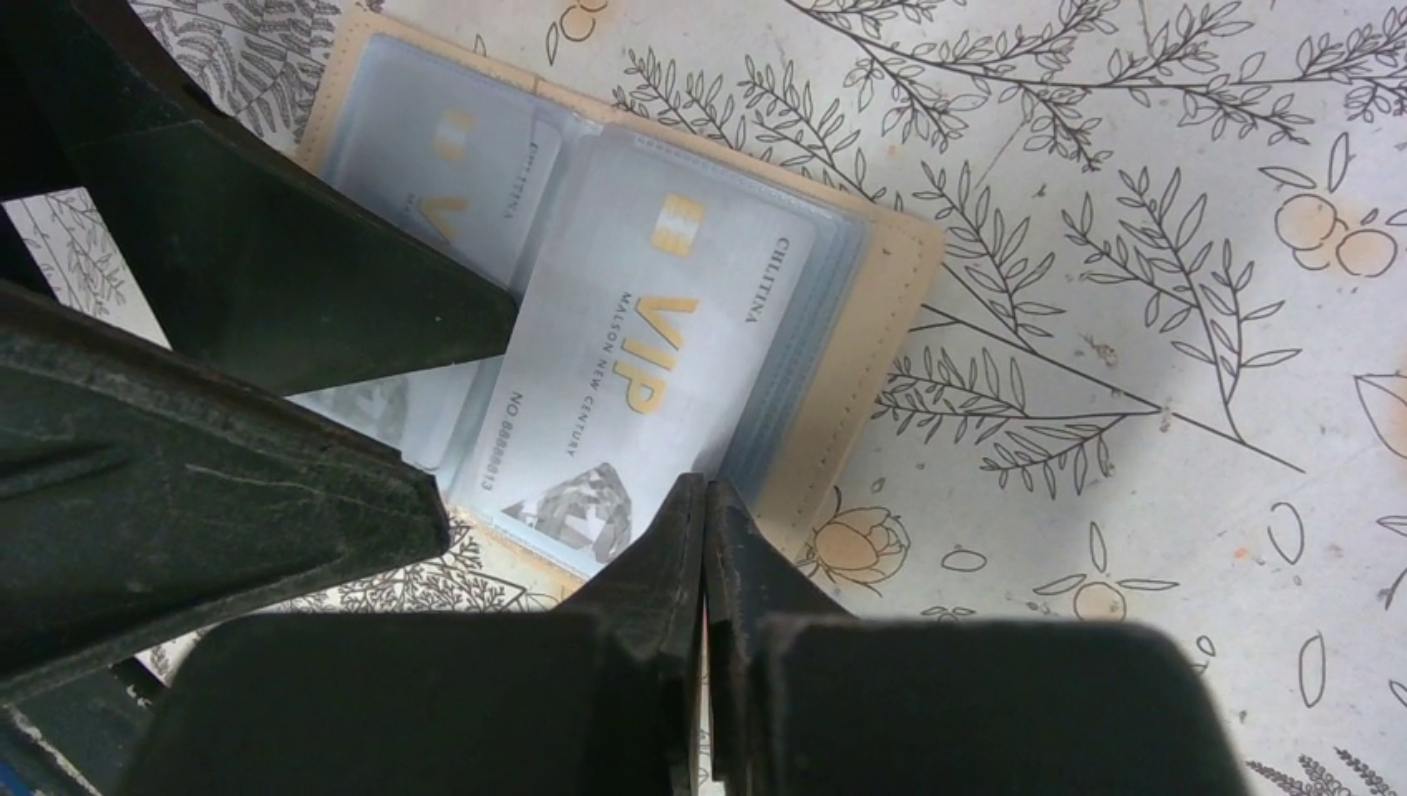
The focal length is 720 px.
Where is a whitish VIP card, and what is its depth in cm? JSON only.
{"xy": [671, 257], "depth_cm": 15.1}
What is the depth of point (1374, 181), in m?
0.121
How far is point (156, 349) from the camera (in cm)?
8.2
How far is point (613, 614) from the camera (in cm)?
7.8
